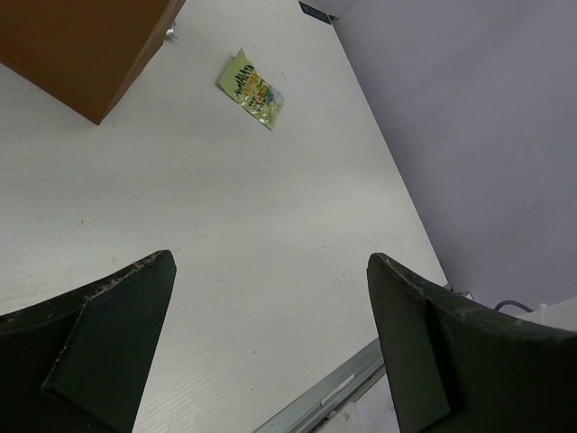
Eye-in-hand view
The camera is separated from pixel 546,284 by 0.689 m.
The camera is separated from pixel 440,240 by 0.810 m.
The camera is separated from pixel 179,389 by 0.324 m.
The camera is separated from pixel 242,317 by 0.395 m.
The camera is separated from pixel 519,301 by 0.724 m.
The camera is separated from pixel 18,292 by 0.272 m.
